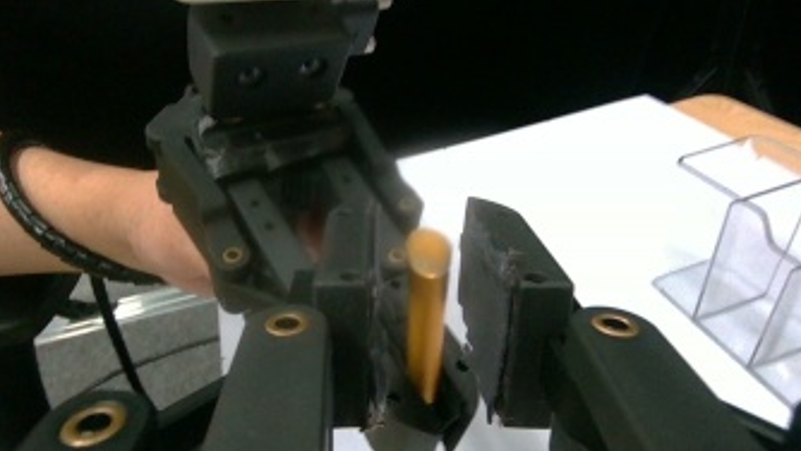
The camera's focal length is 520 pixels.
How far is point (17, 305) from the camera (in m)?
0.349
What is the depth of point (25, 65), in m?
0.987
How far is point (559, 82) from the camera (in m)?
1.390
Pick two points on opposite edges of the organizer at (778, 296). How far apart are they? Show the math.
Physical size: about 14.6 cm
Edges: (766, 140), (766, 385)
Apparent size = 385 - 140 = 245 px
